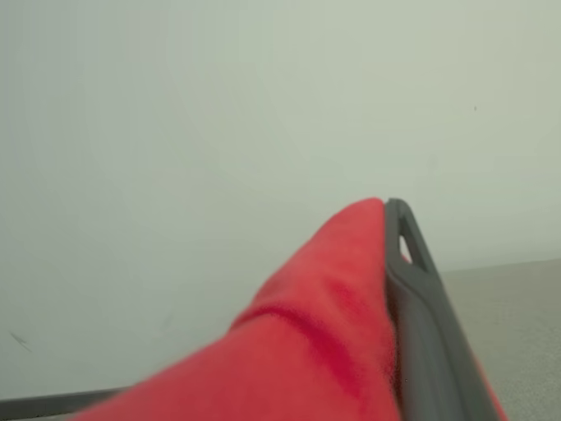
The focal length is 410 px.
Point (91, 132) is how far from the camera, in millimeters? Leave out the unit.
741
Point (117, 247) is how far from the camera, in millimeters? Leave out the unit.
801
Point (186, 39) is how far from the camera, in millimeters? Leave out the unit.
688
Point (319, 65) is how far from the camera, in millimeters? Leave out the unit.
690
Point (158, 351) is how far from the camera, in millimeters? Leave out the unit.
867
Point (189, 26) is how far from the camera, in millimeters? Leave out the unit.
683
How far away does point (526, 168) sit from the point where this was shot, in millimeters? Leave out the unit.
729
Could you tell me how far apart point (117, 247) and point (91, 132) really are, in millimeters? Leave out the unit.
201
